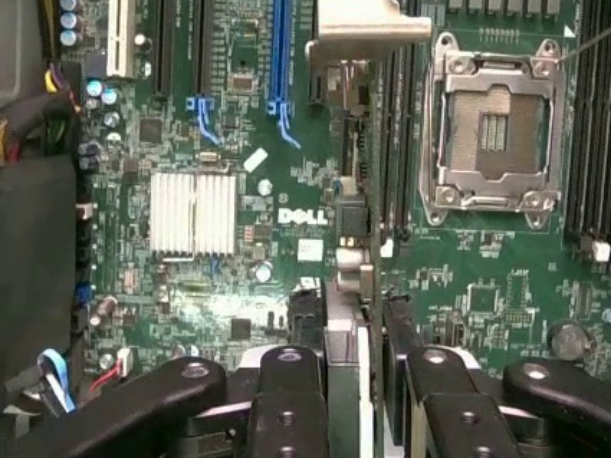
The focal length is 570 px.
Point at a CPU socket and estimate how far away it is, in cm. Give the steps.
Pixel: (493, 105)
Edge pixels: (488, 209), (495, 53)
Size in pixels = √((495 - 488)² + (209 - 53)²) = 156 px
Actual size ≈ 8.3 cm
Depth = focal length · actual size / size in pixels = 570 · 8.3 / 156 = 30.3 cm
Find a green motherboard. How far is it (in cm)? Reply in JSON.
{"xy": [489, 279], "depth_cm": 30.7}
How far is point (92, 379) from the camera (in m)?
0.302
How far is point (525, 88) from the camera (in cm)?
29.6
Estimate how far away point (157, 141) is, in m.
0.295
